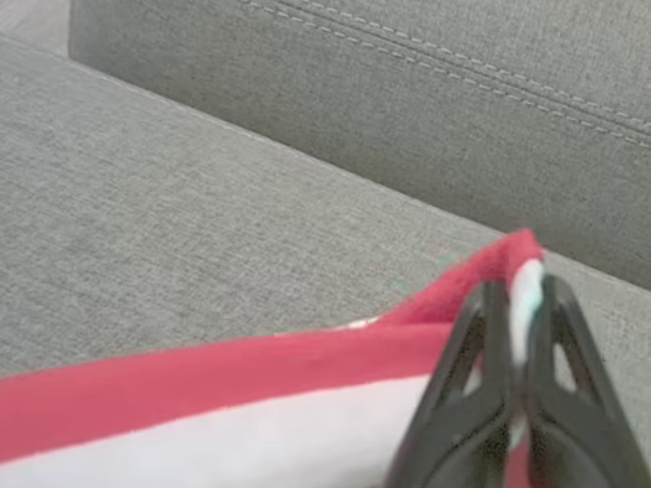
(1) How far is point (339, 144) from me, looking through this camera, in mm?
Solution: Measured from the camera, point (339, 144) is 336mm away.
(2) Give me the range from the camera to point (249, 213). (in mm)
Solution: The photo places point (249, 213) at a depth of 209mm.
(3) What's the range from the camera to point (184, 180), in mm?
Solution: Seen from the camera, point (184, 180) lies at a depth of 218mm.
